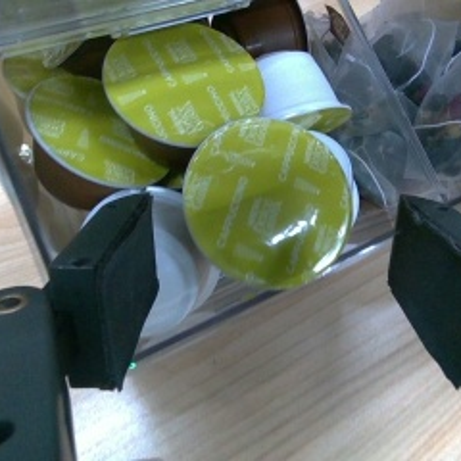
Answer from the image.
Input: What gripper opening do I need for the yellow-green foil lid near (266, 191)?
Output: Maybe 52 millimeters.
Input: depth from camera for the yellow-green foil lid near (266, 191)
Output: That's 124 millimeters.
